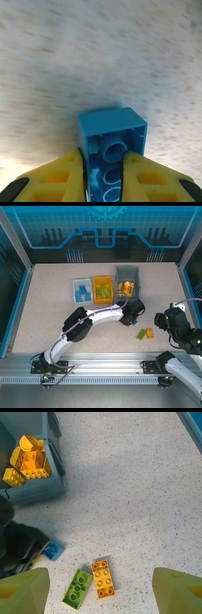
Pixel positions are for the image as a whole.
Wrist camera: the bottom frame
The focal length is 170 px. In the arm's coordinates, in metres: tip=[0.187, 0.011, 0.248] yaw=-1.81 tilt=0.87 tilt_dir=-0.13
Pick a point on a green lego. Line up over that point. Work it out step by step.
Green lego: pixel (77, 588)
Going straight down, the gripper lands at: (116, 582)
Error right in the image ≈ -0.071 m
Error up in the image ≈ -0.010 m
Image right, in the arm's axes = (cos(yaw), sin(yaw)) = (cos(-1.81), sin(-1.81)) = (-0.237, -0.972)
Image up, in the arm's axes = (-sin(yaw), cos(yaw)) = (0.972, -0.237)
Move = error right × image right + error up × image up = -0.071 × (-0.237, -0.972) + (-0.010) × (0.972, -0.237) = (0.007, 0.071) m
Goal = tip + move = (0.187, 0.011) + (0.007, 0.071) = (0.194, 0.082) m
Length of the move = √(0.007² + 0.071²) = 0.071 m
Lined up before the move (within 0.02 m)? 0.071 ≥ 0.02, so no
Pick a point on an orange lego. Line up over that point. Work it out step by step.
Orange lego: pixel (102, 578)
Going straight down, the gripper lands at: (116, 582)
Error right in the image ≈ -0.023 m
Error up in the image ≈ 0.007 m
Image right, in the arm's axes = (cos(yaw), sin(yaw)) = (cos(-1.81), sin(-1.81)) = (-0.237, -0.972)
Image up, in the arm's axes = (-sin(yaw), cos(yaw)) = (0.972, -0.237)
Move = error right × image right + error up × image up = -0.023 × (-0.237, -0.972) + 0.007 × (0.972, -0.237) = (0.012, 0.021) m
Goal = tip + move = (0.187, 0.011) + (0.012, 0.021) = (0.199, 0.032) m
Length of the move = √(0.012² + 0.021²) = 0.024 m
Lined up before the move (within 0.02 m)? 0.024 ≥ 0.02, so no
